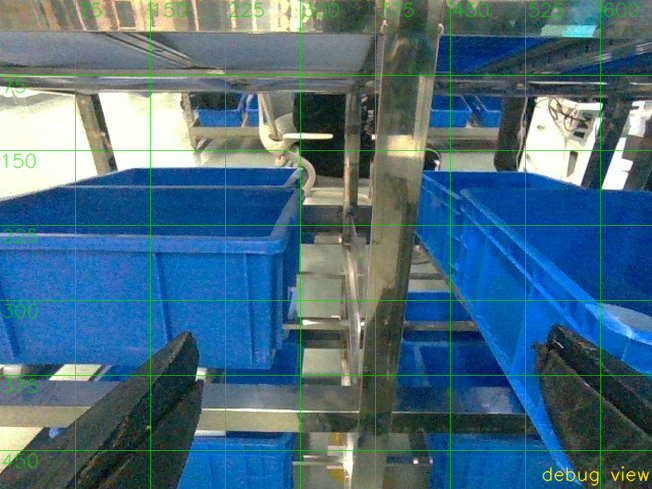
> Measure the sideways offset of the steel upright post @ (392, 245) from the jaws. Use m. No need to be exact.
right by 0.04
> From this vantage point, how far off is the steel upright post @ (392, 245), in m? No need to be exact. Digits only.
0.36
